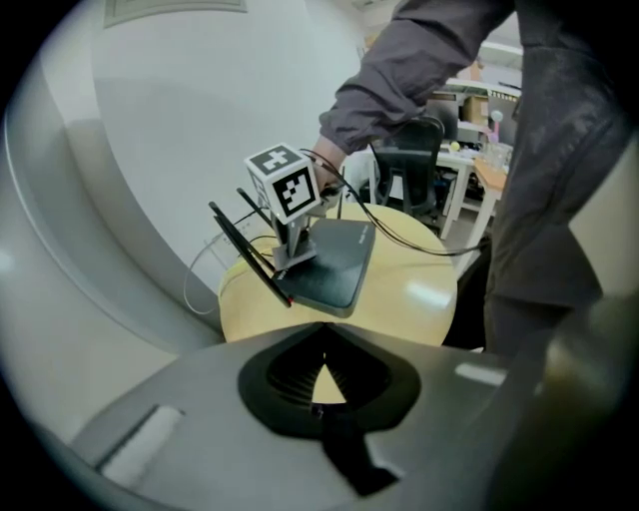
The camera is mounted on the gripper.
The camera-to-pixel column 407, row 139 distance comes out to 26 inches.
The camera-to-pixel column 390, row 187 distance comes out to 37 inches.
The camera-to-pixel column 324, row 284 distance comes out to 10 inches.
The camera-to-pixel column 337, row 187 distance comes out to 10 inches.
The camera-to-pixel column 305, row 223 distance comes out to 9 inches.
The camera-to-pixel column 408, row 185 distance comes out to 35 inches.
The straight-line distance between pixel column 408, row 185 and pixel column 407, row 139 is 12 inches.
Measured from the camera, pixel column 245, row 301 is 13 inches away.
